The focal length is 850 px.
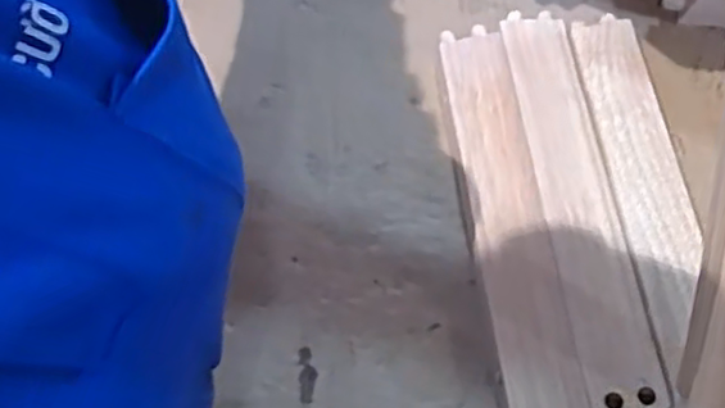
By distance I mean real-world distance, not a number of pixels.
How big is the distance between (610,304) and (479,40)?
0.667 feet

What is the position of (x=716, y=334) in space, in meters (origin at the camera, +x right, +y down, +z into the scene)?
(0.168, 0.062, 0.390)

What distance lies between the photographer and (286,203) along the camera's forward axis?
1.763ft

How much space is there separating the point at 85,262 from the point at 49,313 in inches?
0.65

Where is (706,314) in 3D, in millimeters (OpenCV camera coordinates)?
(163, 53, 391)

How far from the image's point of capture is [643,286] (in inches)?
18.59

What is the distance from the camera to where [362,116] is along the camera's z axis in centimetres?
56.8

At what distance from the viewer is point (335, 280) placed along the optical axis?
1.674 ft

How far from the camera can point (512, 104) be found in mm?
537

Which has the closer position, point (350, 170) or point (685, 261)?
point (685, 261)

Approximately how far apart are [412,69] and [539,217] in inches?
5.90

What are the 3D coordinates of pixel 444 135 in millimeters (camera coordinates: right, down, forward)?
(54, -45, 558)

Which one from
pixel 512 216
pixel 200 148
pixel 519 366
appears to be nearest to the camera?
pixel 200 148

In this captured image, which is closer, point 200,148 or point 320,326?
point 200,148

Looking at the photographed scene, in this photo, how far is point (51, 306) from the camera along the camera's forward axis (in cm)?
23.3

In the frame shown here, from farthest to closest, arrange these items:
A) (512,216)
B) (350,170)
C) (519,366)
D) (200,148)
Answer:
(350,170)
(512,216)
(519,366)
(200,148)

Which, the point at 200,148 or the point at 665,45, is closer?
the point at 200,148

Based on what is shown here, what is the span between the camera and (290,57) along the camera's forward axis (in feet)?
1.952

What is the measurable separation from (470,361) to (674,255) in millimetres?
133

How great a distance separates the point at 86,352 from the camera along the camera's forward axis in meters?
0.244

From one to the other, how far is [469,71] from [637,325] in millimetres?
198

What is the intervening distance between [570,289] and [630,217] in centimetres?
6.1

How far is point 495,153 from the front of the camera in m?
0.518
